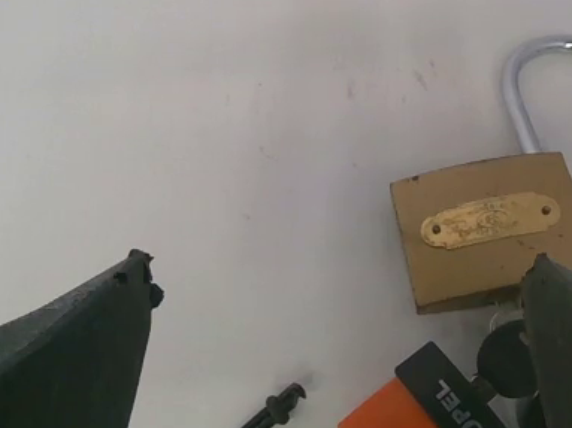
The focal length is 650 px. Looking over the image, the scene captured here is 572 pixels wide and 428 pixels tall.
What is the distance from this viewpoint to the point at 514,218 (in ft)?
0.720

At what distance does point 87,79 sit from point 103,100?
1.7cm

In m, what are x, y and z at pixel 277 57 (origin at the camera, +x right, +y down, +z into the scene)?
(-0.004, -0.073, 0.298)

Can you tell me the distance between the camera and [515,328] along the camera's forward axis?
20.5 centimetres

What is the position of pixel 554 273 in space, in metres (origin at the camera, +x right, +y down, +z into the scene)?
(0.055, 0.012, 0.126)

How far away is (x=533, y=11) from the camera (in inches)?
11.19

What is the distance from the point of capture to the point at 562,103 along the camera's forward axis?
0.259 m

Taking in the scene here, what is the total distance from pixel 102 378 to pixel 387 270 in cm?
13.9

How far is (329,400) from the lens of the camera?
0.223 metres

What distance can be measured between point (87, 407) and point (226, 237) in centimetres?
14.7

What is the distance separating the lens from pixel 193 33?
0.315m

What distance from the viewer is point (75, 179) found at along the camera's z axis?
287 mm

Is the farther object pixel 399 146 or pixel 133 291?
pixel 399 146

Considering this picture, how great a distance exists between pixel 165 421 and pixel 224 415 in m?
0.021

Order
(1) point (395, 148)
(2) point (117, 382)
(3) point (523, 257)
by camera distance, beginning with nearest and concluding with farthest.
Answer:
1. (2) point (117, 382)
2. (3) point (523, 257)
3. (1) point (395, 148)

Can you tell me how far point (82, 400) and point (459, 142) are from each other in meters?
0.191

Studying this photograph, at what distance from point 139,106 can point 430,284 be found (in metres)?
0.160

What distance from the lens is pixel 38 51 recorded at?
32.8 cm

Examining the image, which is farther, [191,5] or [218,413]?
[191,5]

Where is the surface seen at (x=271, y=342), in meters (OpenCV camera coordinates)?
(-0.005, 0.046, 0.236)

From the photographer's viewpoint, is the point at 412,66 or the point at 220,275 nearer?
the point at 220,275

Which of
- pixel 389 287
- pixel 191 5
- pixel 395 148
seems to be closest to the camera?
pixel 389 287

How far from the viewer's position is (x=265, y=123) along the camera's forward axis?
0.282 metres
